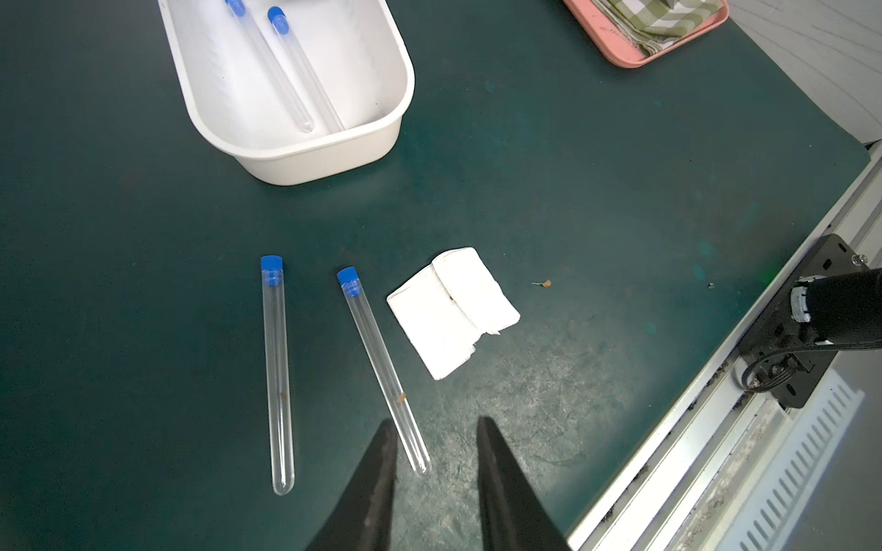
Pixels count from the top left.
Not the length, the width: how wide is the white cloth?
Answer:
About 0.089 meters.
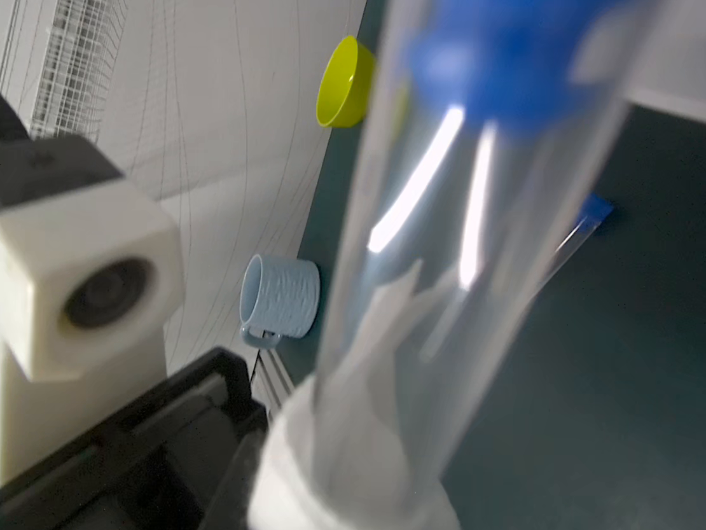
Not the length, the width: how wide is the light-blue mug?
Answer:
About 0.105 meters.
